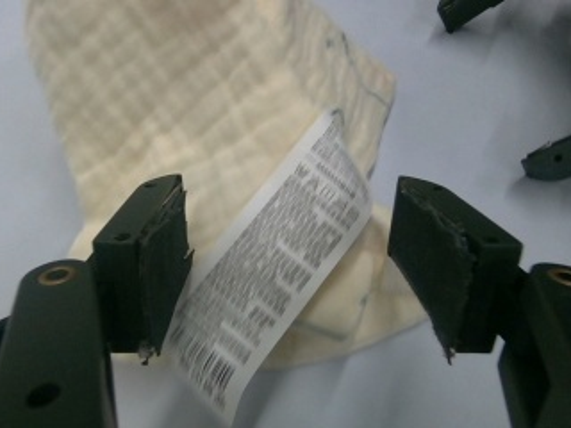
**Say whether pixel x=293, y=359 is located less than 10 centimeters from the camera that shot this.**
Nope

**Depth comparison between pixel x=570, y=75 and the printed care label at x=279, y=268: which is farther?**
Pixel x=570, y=75

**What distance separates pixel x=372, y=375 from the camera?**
13.4 centimeters

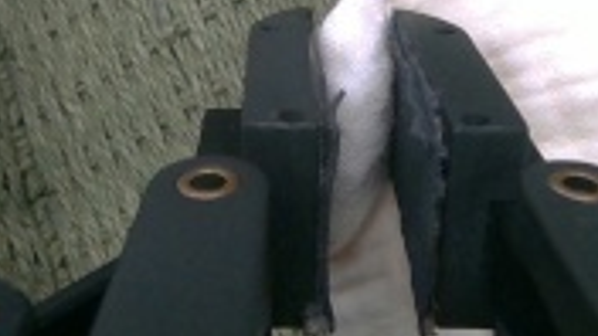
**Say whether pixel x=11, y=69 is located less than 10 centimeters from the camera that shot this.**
Nope

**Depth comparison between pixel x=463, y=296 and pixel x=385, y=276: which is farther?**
Pixel x=385, y=276

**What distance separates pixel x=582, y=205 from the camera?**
7.2 centimeters

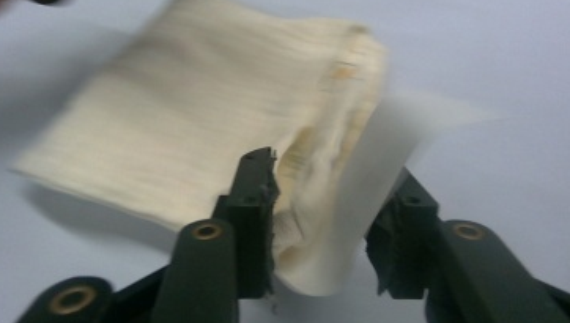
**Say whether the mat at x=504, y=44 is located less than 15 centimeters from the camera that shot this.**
Nope

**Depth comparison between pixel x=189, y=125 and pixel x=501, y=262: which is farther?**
Pixel x=189, y=125

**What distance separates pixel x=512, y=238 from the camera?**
14.3 centimeters

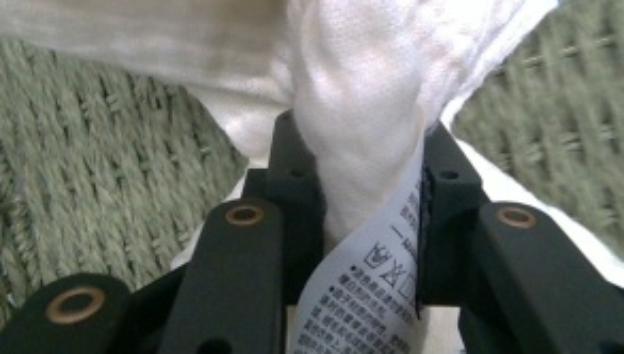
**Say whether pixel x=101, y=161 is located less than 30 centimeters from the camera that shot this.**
Yep

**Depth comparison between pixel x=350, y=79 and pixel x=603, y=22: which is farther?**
Pixel x=603, y=22

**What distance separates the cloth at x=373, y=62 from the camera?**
7.5 centimeters

